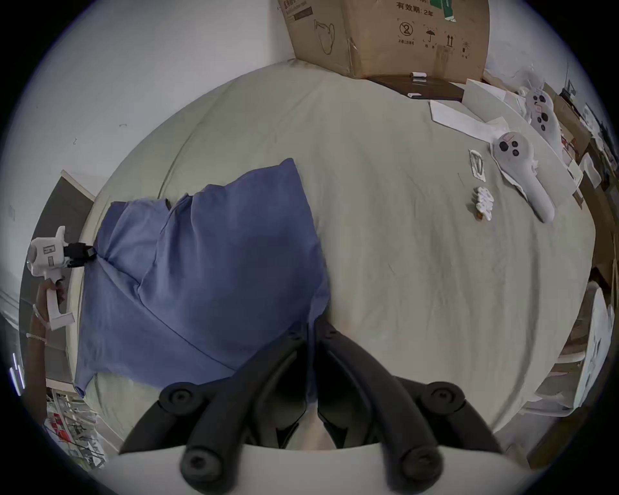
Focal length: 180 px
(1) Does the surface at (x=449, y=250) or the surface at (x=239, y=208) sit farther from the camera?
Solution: The surface at (x=239, y=208)
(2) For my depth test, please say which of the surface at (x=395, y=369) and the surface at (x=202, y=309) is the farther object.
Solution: The surface at (x=202, y=309)
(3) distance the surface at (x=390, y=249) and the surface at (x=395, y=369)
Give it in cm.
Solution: Roughly 8.4 centimetres
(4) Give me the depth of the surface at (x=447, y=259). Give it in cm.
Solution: Roughly 11.3 centimetres
